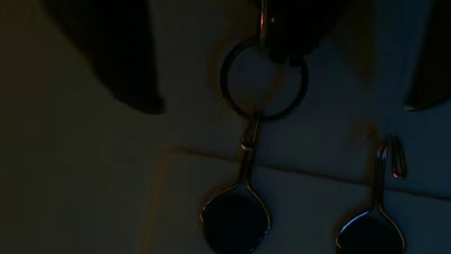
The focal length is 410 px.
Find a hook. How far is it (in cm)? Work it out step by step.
Pixel: (399, 165)
Opposite edges: (374, 171), (407, 174)
Size in pixels = sqrt((407 - 374)^2 + (174 - 171)^2) = 33 px
True size: about 1.0 cm
Distance from the camera = focal length * true size / size in pixels = 410 * 1.0 / 33 = 12.4 cm
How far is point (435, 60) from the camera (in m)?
0.090
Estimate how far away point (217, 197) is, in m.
0.122
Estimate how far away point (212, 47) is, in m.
0.119
